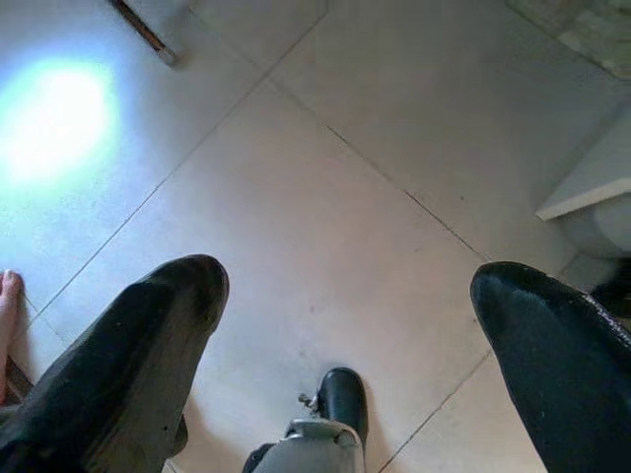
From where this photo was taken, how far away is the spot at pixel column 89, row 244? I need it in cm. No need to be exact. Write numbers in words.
seventy-one centimetres
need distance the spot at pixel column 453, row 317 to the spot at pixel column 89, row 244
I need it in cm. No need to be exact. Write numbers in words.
sixty-four centimetres
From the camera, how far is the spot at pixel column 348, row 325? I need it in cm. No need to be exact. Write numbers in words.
sixty-four centimetres
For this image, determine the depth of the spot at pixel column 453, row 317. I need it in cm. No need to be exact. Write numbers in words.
sixty-two centimetres
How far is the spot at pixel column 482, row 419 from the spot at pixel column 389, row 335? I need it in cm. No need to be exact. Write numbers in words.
eighteen centimetres
